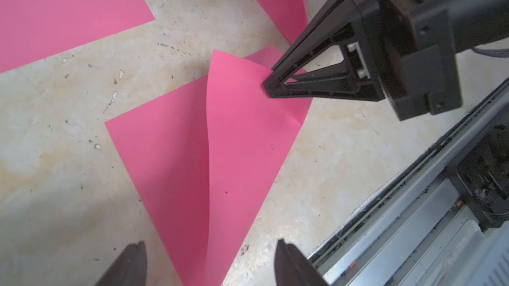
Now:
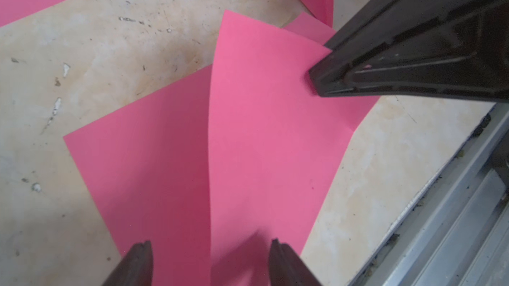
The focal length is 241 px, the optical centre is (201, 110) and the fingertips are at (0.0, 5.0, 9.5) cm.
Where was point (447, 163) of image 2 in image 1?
[407, 169]
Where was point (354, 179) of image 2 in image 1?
[324, 171]
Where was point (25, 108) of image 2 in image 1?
[94, 96]
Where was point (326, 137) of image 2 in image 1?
[276, 124]
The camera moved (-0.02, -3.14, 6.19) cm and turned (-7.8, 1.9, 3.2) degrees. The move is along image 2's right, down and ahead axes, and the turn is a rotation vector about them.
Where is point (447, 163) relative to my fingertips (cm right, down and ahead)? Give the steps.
In image 1: (407, 169)
Lens distortion: small
Without the rotation = (407, 169) rotated by (7.8, -1.9, -3.2) degrees = (392, 123)
Disparity in x = 392 - 447 = -55 px
Pixels from centre = 392 - 201 = 191 px
Depth = (focal length × move right - pixels from centre × move ahead) / disparity = (241 × (-0.02) - 191 × 6.19) / (-55) = (-4.82 - 1182.29) / (-55) = -1187.11 / (-55) = 21.6 cm
Right of the camera ≈ 22.2 cm
Down from the camera ≈ 4.4 cm
From the fingertips = (right, down, depth) - fingertips = (22.2, 4.4, 21.6) - (0.0, 5.0, 9.5) = (22.2, -0.6, 12.1) cm
Is that point where the fingertips would close? no
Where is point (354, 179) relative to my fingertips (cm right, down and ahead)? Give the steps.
In image 1: (324, 171)
Lens distortion: small
Without the rotation = (324, 171) rotated by (7.8, -1.9, -3.2) degrees = (314, 130)
Disparity in y = 130 - 179 = -49 px
Pixels from centre = 130 - 110 = 20 px
Depth = (focal length × move down - pixels from centre × move ahead) / disparity = (241 × (-3.14) - 20 × 6.19) / (-49) = (-756.74 - 123.8) / (-49) = -880.54 / (-49) = 18.0 cm
Right of the camera ≈ 11.4 cm
Down from the camera ≈ 4.8 cm
From the fingertips = (right, down, depth) - fingertips = (11.4, 4.8, 18.0) - (0.0, 5.0, 9.5) = (11.4, -0.2, 8.5) cm
Is that point where the fingertips would close? no
